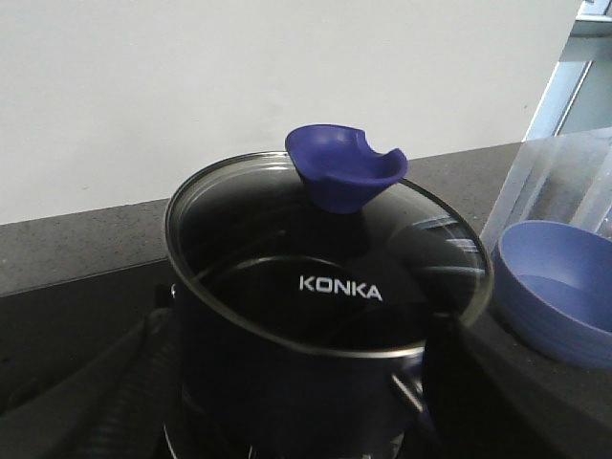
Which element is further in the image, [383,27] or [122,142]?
[383,27]

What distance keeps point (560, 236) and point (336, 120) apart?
0.897 feet

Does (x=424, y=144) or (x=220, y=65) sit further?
(x=424, y=144)

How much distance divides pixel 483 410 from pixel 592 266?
43.2cm

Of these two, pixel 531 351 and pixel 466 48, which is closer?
pixel 531 351

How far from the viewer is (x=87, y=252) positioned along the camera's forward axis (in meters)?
0.42

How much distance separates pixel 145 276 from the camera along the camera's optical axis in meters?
0.41

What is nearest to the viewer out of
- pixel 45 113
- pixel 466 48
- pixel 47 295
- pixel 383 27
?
pixel 47 295

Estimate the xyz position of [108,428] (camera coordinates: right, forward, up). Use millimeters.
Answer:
(-30, 72, -33)

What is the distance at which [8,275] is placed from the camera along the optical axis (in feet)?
1.27

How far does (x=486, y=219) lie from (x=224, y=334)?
462 millimetres

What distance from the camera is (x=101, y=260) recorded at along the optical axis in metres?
0.42

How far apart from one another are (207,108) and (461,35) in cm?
34.4

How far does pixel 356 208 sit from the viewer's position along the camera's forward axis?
0.23m

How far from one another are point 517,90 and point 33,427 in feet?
2.57

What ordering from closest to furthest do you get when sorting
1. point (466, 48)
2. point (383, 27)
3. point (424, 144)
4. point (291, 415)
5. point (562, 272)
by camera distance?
point (291, 415)
point (562, 272)
point (383, 27)
point (466, 48)
point (424, 144)

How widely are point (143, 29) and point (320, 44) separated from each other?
184 millimetres

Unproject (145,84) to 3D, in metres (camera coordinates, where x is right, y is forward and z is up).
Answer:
(-0.146, 0.430, 0.114)

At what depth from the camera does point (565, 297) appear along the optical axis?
0.45m

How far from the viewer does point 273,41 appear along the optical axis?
473 mm

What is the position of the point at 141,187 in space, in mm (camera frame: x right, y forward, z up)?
(-170, 487, 23)

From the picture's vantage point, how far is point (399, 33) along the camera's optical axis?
551 millimetres

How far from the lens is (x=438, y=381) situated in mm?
98
